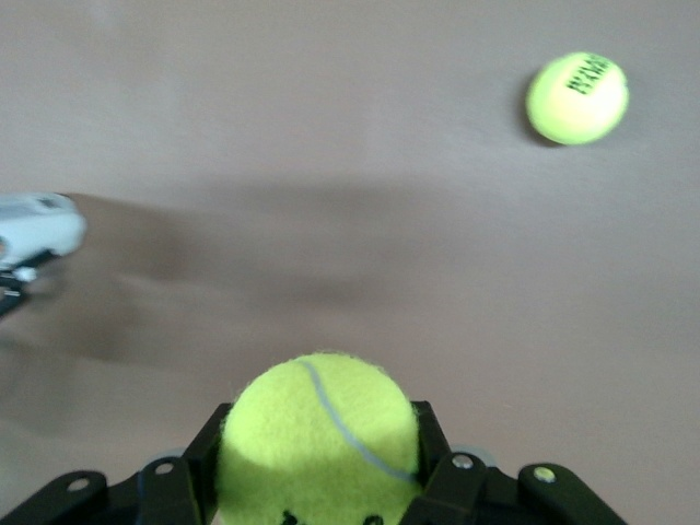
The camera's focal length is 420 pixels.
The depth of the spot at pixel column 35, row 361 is 0.537 m.
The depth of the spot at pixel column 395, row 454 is 0.120 m.
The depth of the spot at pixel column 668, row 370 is 0.397 m.
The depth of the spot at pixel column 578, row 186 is 0.377 m.
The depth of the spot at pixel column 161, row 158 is 0.444 m.
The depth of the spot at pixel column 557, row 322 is 0.406 m.
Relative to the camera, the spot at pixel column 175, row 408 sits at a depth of 0.514 m.
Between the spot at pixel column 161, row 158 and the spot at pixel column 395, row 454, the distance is 0.423 m.
